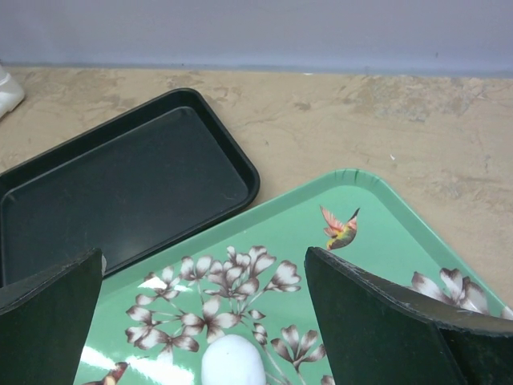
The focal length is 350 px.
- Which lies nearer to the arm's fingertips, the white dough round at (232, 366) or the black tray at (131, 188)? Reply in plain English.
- The white dough round.
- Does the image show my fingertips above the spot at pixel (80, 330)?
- Yes.
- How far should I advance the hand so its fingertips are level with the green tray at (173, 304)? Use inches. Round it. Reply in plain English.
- Roughly 3 inches ahead of the tips.
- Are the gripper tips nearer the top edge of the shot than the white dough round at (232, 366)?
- Yes.
